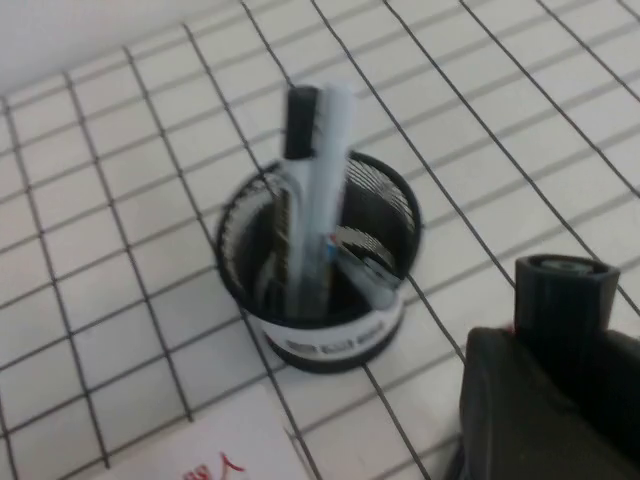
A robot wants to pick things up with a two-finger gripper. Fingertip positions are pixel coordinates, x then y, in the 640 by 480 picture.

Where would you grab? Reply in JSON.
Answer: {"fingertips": [[264, 133], [387, 137]]}

